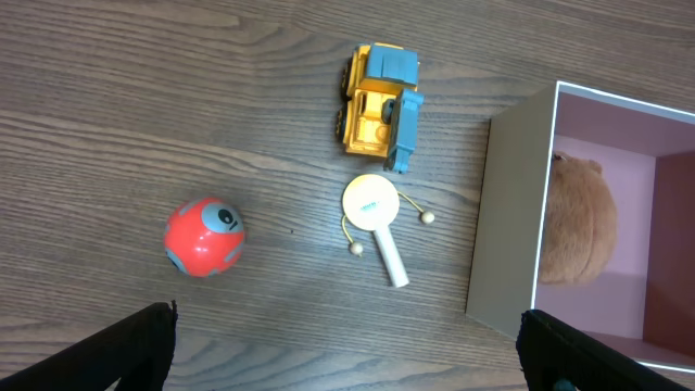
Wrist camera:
Please tell me the depth of the spot at x=533, y=301 as seen from the camera. Tell me briefly. Answer: 23.9 cm or so.
Which is at less depth: the spot at x=500, y=312 or the spot at x=634, y=285? Tell me briefly. Answer: The spot at x=500, y=312 is closer.
distance camera the spot at x=407, y=365
Tell me briefly. Answer: Looks like 31.5 cm.
Find the distance between the spot at x=523, y=306 and the camera. Tell me briefly. Answer: I'd estimate 24.6 cm.
Report the depth value at the spot at x=356, y=177. Tell me briefly. Answer: It's 31.6 cm away.
Distance of the spot at x=363, y=126 from camera < 10 cm? Reply YES or NO. Answer: NO
Find the real distance, not the image one, between the spot at x=407, y=365 and the spot at x=634, y=285. Tell me briefly. Answer: 24.7 cm or so.
How far is it from the spot at x=533, y=301 over to the spot at x=363, y=126? Tell me briefly. Answer: Somewhere around 17.4 cm.
